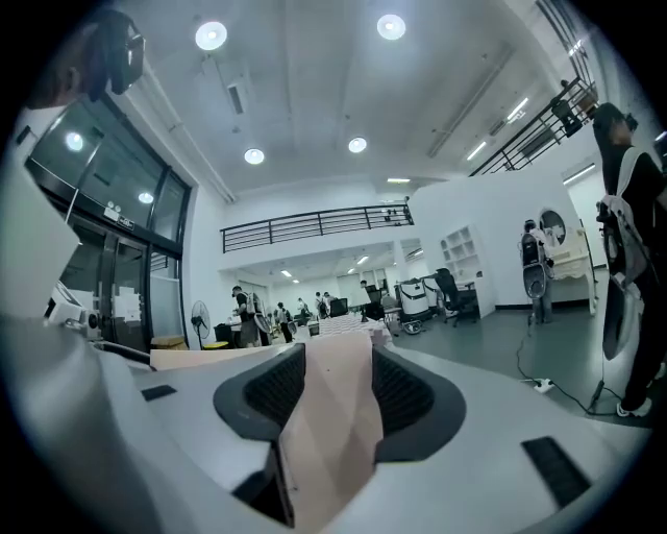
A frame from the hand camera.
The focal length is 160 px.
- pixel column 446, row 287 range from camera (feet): 8.4
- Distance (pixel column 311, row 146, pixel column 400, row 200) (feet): 14.7
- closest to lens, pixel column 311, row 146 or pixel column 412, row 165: pixel column 311, row 146
